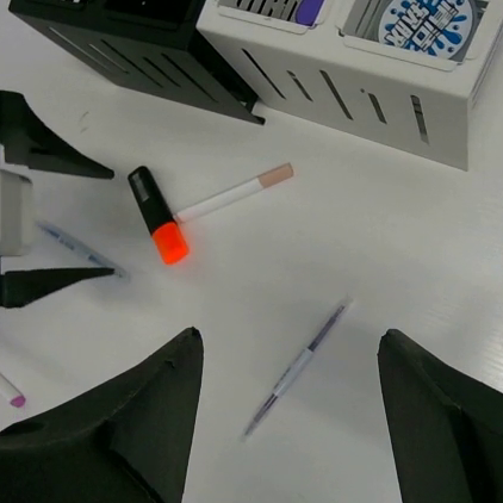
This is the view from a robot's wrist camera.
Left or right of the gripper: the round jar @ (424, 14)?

I'm going with right.

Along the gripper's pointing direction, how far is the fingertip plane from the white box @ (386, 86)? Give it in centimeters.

Approx. 18.2 centimeters.

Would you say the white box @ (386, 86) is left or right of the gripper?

Right, no doubt.

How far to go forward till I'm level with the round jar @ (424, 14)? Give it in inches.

9.2 inches.

